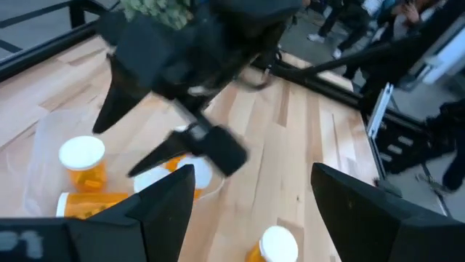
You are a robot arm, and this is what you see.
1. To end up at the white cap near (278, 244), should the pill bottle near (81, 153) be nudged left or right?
Right.
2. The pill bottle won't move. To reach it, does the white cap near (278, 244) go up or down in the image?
Up.
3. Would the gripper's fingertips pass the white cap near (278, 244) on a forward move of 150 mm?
Yes.
